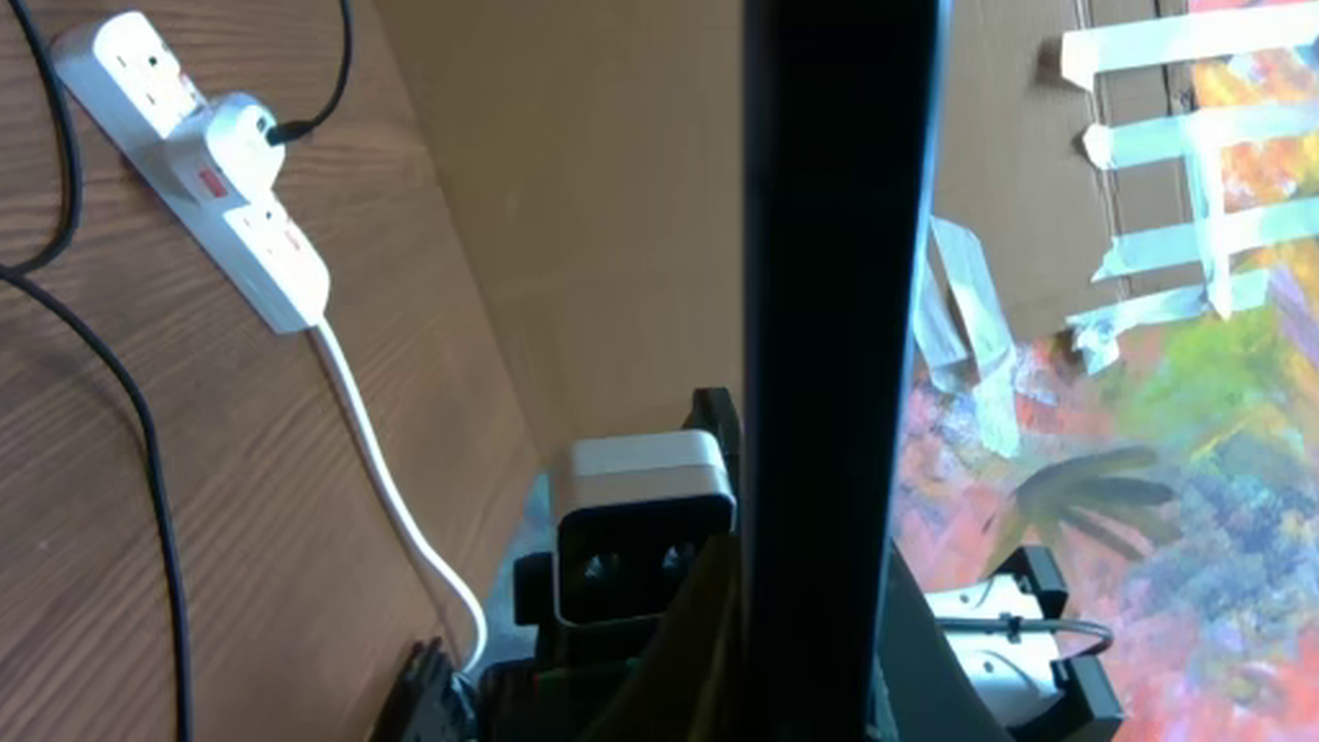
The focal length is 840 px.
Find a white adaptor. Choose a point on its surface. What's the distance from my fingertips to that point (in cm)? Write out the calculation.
Where the fingertips would meet: at (763, 576), depth ≈ 9.5 cm
White adaptor: at (191, 139), depth ≈ 43.7 cm
Forward = object depth − fingertip depth = 43.7 − 9.5 = 34.2 cm
Right of the fingertips ≈ -30.6 cm
Down from the fingertips ≈ -10.9 cm
Straight-line distance = √(forward² + right² + down²) = √(34.2² + (-30.6)² + (-10.9)²) = 47.2 cm
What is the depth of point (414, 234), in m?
0.804
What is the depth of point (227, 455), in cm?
45.8
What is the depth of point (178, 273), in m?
0.457
